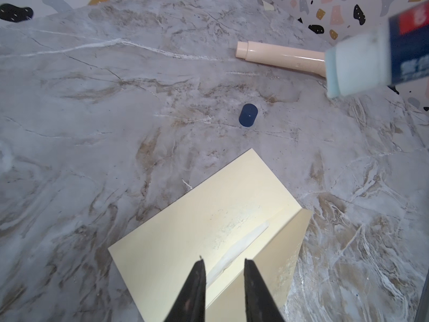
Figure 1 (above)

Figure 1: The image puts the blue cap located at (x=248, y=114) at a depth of 0.28 m.
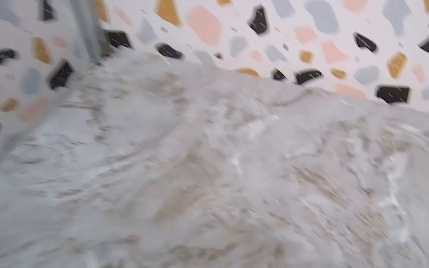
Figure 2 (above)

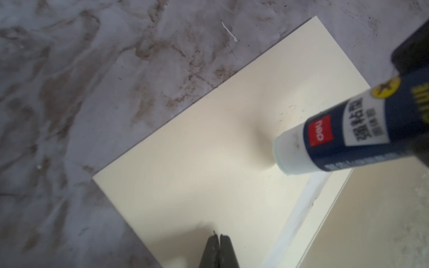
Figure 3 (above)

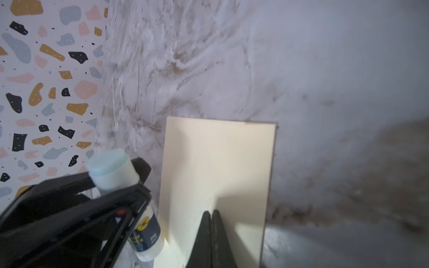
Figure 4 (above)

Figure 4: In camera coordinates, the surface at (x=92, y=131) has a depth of 0.54 m.
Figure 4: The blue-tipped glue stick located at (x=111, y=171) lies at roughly 0.09 m from the camera.
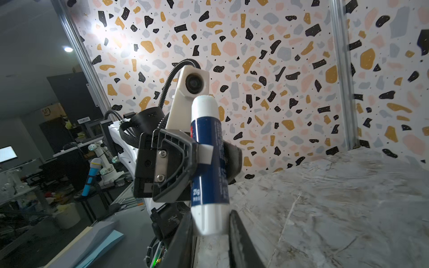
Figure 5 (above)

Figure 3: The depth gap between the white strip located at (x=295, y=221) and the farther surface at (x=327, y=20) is 0.08 m.
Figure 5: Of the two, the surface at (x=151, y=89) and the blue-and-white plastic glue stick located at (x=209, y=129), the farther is the surface at (x=151, y=89).
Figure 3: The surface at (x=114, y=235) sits 0.09 m from the camera.
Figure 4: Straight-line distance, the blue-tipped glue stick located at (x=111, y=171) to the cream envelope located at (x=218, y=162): 0.07 m.
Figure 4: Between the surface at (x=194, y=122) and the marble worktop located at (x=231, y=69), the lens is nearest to the marble worktop located at (x=231, y=69).
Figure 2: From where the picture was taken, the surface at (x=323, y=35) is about 0.47 m away.
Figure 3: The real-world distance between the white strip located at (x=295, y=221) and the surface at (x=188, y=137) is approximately 0.08 m.
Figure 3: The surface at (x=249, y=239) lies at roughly 0.10 m from the camera.
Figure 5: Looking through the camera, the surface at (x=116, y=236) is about 0.59 m away.
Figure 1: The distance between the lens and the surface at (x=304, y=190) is 0.26 m.
